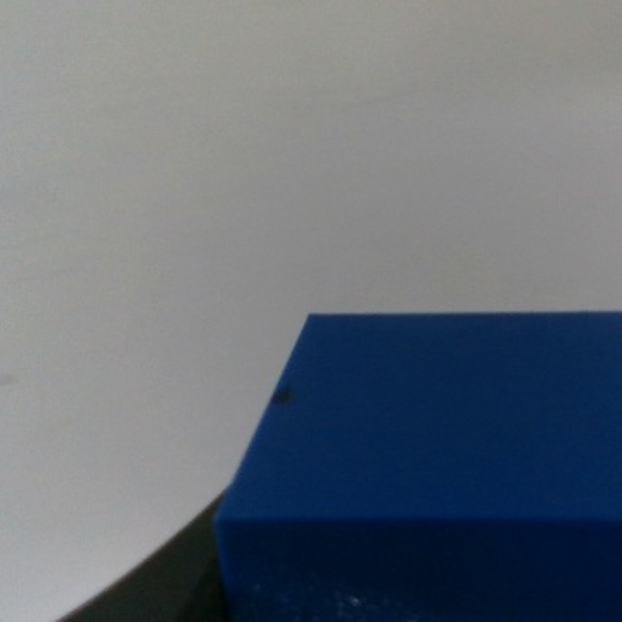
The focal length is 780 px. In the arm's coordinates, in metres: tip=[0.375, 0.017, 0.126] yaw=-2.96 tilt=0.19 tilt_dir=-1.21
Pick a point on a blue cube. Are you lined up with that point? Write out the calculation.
Blue cube: at (474, 451)
Where the gripper would land: (459, 525)
Offset right in the image ≈ 0.002 m
Offset up in the image ≈ 0.015 m
Image right, in the arm's axes = (cos(yaw), sin(yaw)) = (cos(-2.96), sin(-2.96)) = (-0.984, -0.181)
Image up, in the arm's axes = (-sin(yaw), cos(yaw)) = (0.181, -0.984)
Move = offset right · image right + offset up · image up = 0.002 · (-0.984, -0.181) + 0.015 · (0.181, -0.984) = (0.001, -0.015) m
Goal = tip + move = (0.375, 0.017) + (0.001, -0.015) = (0.376, 0.002) m
Length of the move = √(0.001² + (-0.015)²) = 0.015 m
Lined up (within 0.02 m)? 0.015 < 0.02, so yes
